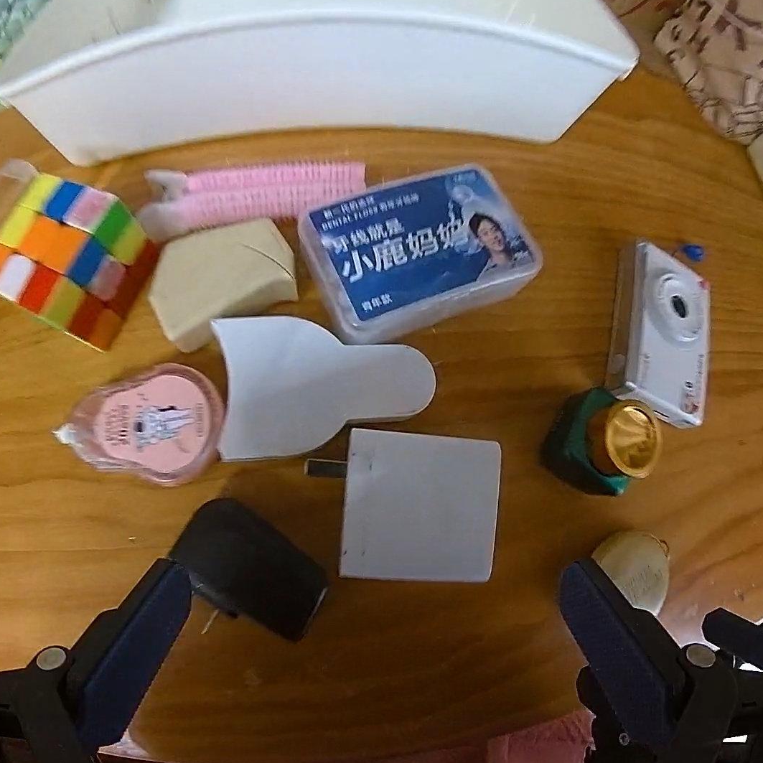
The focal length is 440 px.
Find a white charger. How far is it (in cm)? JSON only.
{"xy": [420, 505], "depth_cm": 15.7}
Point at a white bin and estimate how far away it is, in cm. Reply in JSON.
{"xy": [313, 72], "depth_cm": 14.5}
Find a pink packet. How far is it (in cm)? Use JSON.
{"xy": [148, 423], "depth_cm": 16.2}
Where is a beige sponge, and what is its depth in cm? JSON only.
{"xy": [222, 283], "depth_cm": 16.1}
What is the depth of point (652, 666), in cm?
6.1
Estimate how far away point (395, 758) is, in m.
0.176
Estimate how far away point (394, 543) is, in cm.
15.5
